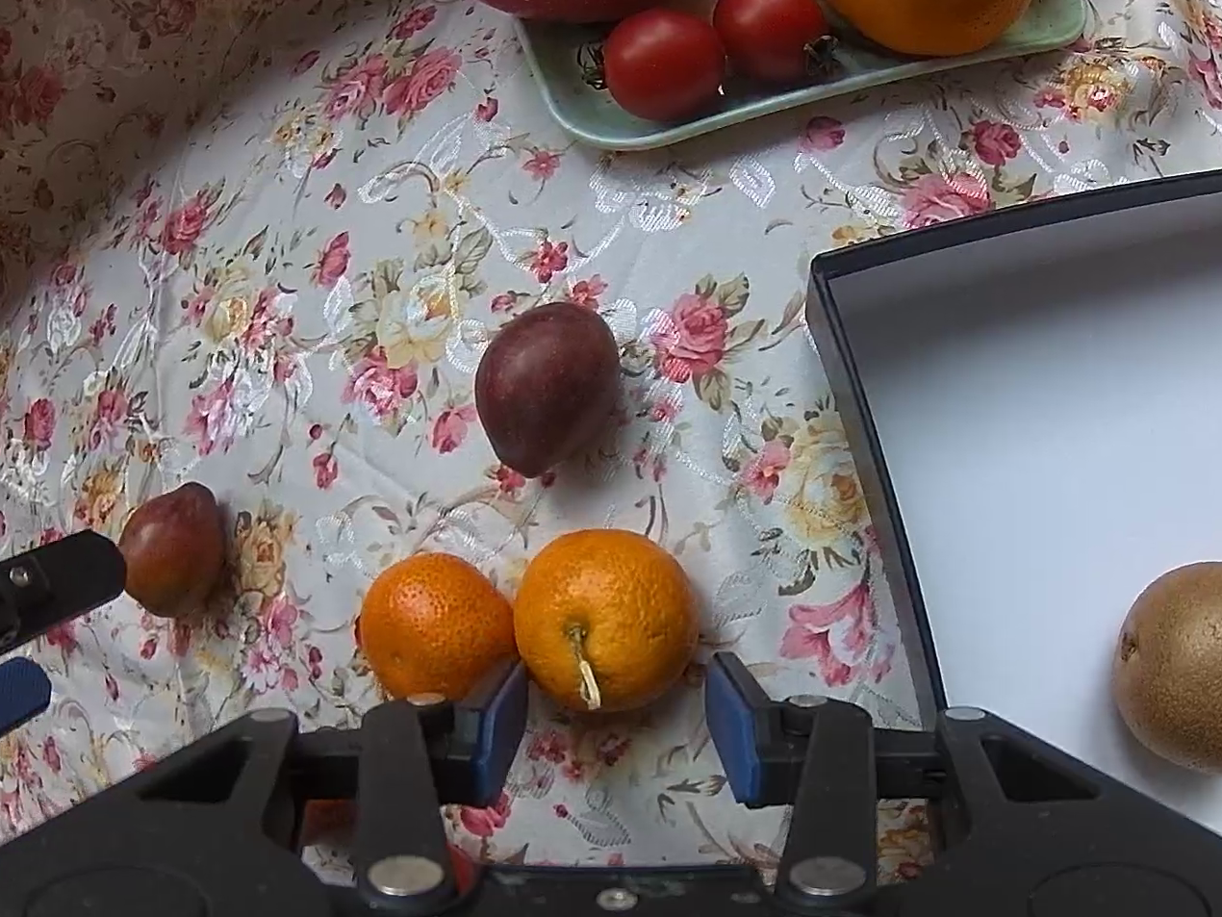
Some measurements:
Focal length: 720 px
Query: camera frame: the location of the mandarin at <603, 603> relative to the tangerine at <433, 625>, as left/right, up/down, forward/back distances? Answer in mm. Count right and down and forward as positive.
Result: 38, -7, -7
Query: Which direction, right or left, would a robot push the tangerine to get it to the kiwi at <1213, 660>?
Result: right
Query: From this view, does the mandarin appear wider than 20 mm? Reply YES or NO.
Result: YES
